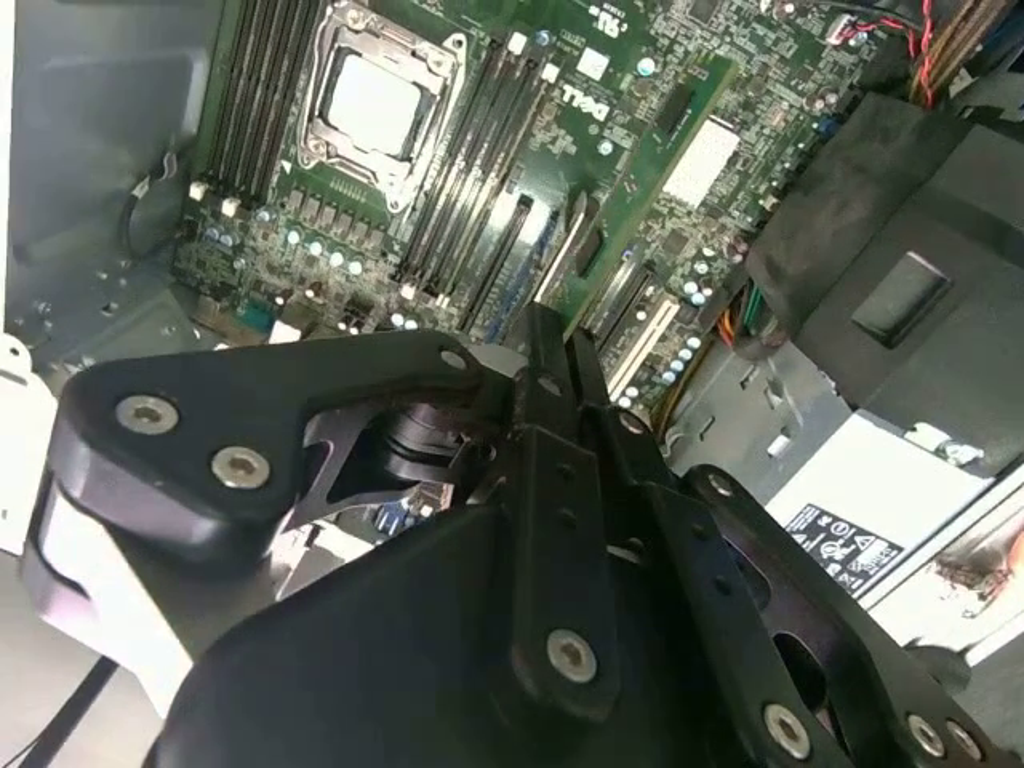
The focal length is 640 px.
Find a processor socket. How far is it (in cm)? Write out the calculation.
Pixel: (381, 95)
Endpoints: (308, 87), (445, 128)
Apparent size = √((445 − 308)² + (128 − 87)²) = 143 px
Physical size ≈ 7.6 cm
Depth = focal length × physical size / apparent size = 640 × 7.6 / 143 = 34.0 cm
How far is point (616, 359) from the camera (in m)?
0.404
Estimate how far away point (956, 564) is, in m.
0.473
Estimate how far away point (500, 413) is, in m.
0.119
